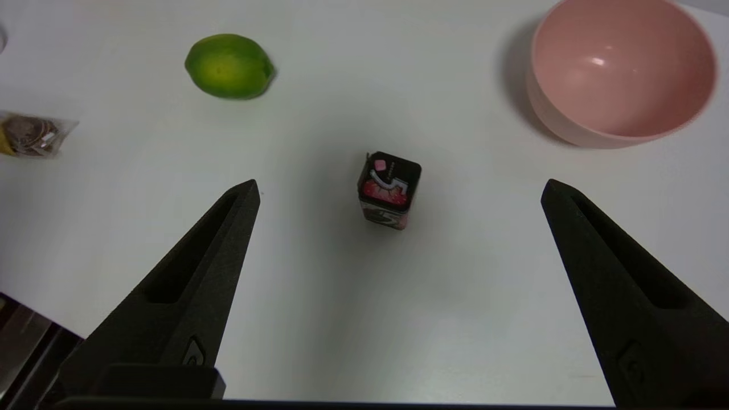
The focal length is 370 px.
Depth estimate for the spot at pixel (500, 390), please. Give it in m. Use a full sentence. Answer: From where the picture was taken, the spot at pixel (500, 390) is about 0.315 m away.
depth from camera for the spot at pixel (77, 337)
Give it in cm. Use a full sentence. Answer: From the lens, the spot at pixel (77, 337) is about 36.2 cm away.
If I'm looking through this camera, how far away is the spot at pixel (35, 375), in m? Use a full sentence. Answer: Seen from the camera, the spot at pixel (35, 375) lies at a depth of 0.352 m.
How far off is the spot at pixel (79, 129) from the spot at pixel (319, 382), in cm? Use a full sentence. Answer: Taking depth into account, the spot at pixel (319, 382) and the spot at pixel (79, 129) are 38.2 cm apart.
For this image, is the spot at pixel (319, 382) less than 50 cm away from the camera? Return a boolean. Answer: true
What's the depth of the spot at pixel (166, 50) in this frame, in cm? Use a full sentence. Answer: From the viewpoint of this photo, the spot at pixel (166, 50) is 43.4 cm away.
